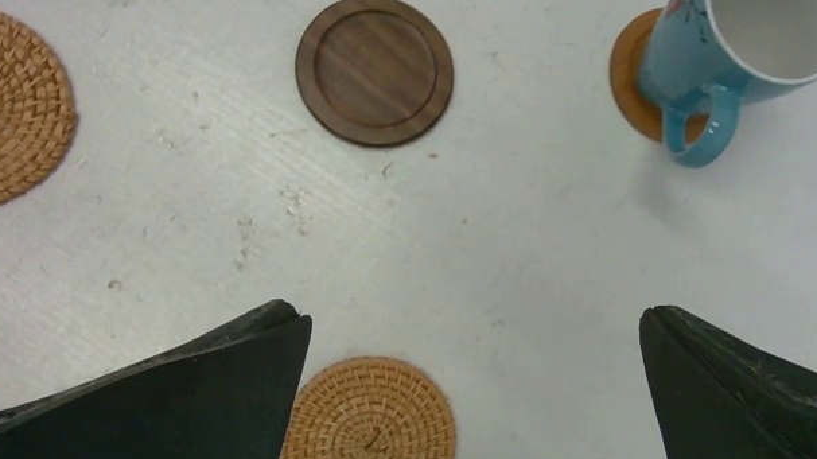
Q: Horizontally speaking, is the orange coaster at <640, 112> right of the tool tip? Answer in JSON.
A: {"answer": true}
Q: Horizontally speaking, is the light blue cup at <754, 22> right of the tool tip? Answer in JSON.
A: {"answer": true}
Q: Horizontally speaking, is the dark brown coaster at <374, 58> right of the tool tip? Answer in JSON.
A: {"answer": false}
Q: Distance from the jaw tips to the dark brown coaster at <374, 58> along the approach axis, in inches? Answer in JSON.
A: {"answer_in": 8.6}
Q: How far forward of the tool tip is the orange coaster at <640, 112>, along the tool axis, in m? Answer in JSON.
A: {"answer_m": 0.224}
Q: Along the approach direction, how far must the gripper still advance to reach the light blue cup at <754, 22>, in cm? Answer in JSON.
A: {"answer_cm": 23.0}
